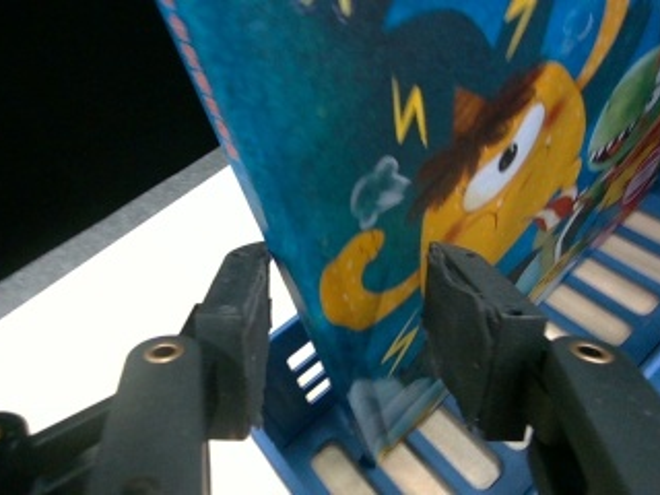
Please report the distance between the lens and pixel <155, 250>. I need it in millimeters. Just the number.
309

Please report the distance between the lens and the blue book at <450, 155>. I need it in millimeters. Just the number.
92

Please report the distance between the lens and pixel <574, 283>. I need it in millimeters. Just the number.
241

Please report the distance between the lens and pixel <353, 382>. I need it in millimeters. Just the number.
132

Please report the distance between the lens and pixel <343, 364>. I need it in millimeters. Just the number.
113

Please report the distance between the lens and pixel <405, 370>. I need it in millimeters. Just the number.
161

